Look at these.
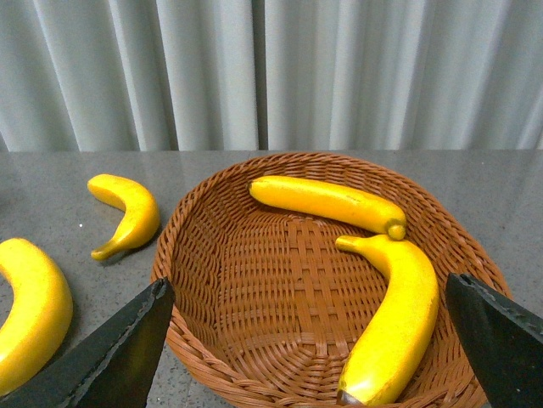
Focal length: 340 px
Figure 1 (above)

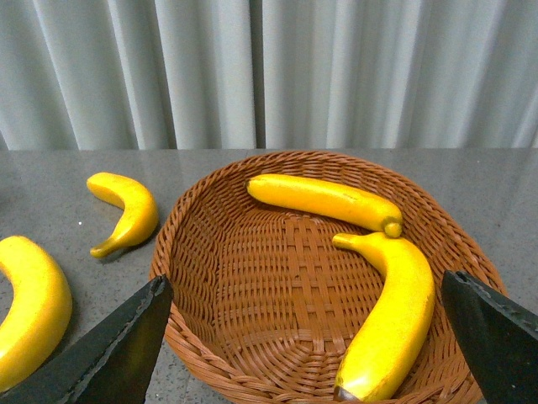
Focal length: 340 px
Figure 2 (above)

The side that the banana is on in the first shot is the left.
